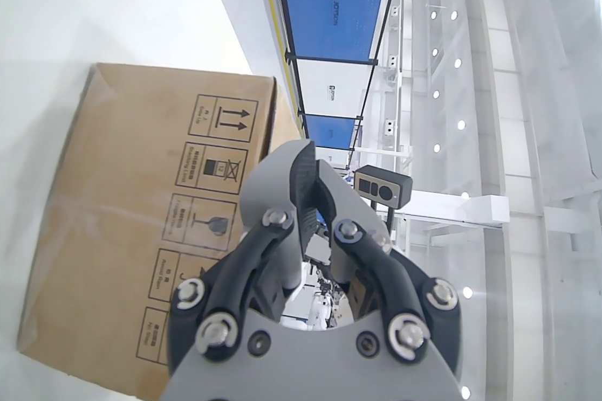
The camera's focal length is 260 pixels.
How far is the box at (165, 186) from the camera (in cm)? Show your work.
Real size ≈ 24.1 cm
Endpoints: (94, 383), (207, 72)
Size in the image = √((207 - 94)² + (383 - 72)²) = 331 px
Depth = focal length · real size / size in the image = 260 · 24.1 / 331 = 18.9 cm
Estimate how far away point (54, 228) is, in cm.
18.3
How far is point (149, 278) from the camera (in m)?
0.173
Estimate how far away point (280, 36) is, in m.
2.847
